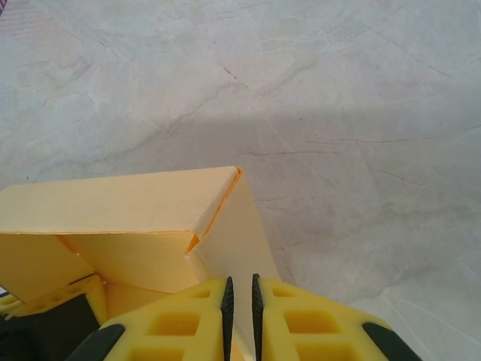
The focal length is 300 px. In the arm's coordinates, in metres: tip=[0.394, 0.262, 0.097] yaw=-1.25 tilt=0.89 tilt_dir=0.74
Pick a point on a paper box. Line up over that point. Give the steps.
Paper box: pixel (87, 216)
Going straight down, the gripper lands at: (309, 287)
Offset right in the image ~ -0.062 m
Offset up in the image ~ 0.029 m
Image right, in the arm's axes = (cos(yaw), sin(yaw)) = (cos(-1.25), sin(-1.25)) = (0.315, -0.949)
Image up, in the arm's axes = (-sin(yaw), cos(yaw)) = (0.949, 0.315)
Move = offset right * image right + offset up * image up = -0.062 * (0.315, -0.949) + 0.029 * (0.949, 0.315) = (0.008, 0.068) m
Target = tip + move = (0.394, 0.262) + (0.008, 0.068) = (0.402, 0.330) m
Length of the move = sqrt(0.008**2 + 0.068**2) = 0.068 m
Lined up to begin with (within 0.02 m)? 0.068 >= 0.02, so no
